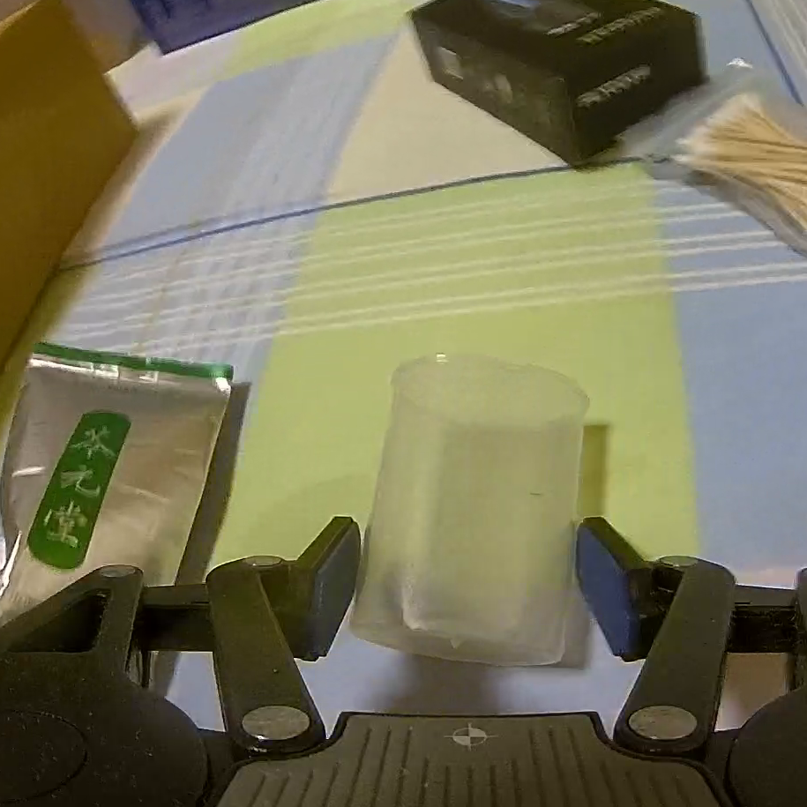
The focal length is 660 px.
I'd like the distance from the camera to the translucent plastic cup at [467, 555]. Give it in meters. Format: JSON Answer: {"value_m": 0.126}
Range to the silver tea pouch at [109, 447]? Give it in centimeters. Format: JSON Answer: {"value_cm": 18.4}
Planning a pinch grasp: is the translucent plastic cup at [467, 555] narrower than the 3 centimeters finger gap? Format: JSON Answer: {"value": false}
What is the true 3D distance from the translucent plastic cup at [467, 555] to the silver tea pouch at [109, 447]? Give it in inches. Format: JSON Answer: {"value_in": 5.0}
